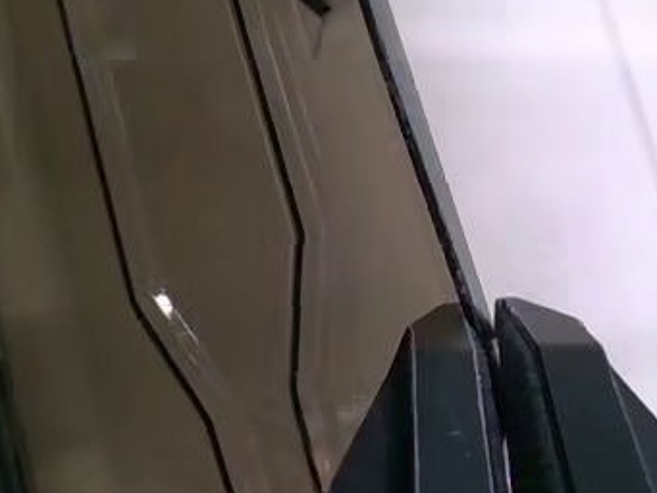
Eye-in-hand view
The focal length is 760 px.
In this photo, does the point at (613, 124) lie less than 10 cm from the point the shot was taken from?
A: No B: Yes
A

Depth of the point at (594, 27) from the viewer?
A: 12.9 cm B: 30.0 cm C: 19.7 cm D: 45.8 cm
B

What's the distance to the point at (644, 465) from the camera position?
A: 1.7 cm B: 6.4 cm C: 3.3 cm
B

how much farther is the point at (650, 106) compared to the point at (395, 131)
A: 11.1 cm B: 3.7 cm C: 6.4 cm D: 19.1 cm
D

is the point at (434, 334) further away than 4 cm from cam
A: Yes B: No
A

